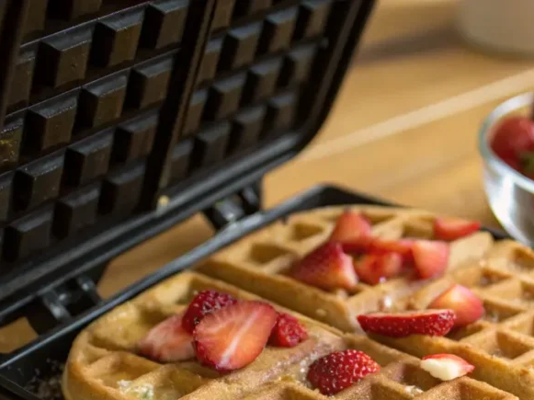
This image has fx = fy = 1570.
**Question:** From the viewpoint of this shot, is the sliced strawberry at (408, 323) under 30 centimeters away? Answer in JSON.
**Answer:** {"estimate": false}

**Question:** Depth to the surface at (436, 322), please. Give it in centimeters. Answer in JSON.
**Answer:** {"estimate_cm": 57.6}

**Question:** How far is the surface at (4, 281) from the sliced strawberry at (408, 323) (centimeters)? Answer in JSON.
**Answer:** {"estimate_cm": 15.0}

